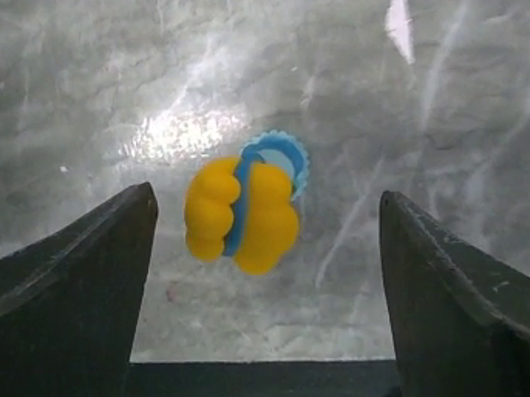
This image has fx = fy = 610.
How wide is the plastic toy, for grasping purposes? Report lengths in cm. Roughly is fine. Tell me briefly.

It's about 3 cm across.

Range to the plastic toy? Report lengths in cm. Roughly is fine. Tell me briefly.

It's 15 cm away.

